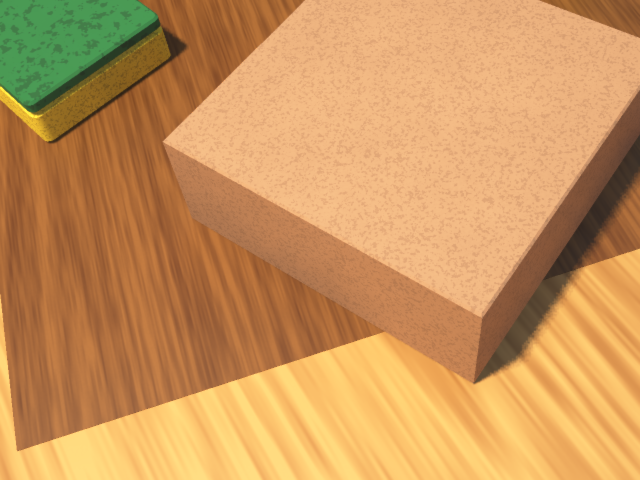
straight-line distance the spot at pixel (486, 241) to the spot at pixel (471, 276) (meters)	0.013
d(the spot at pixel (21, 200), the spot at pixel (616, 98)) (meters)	0.221
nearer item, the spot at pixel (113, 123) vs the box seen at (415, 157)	box seen at (415, 157)
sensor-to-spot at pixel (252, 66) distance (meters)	0.293
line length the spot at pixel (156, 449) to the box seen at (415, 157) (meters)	0.123
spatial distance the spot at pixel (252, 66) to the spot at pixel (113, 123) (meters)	0.083
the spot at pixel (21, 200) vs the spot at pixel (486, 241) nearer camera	spot at pixel (486, 241)
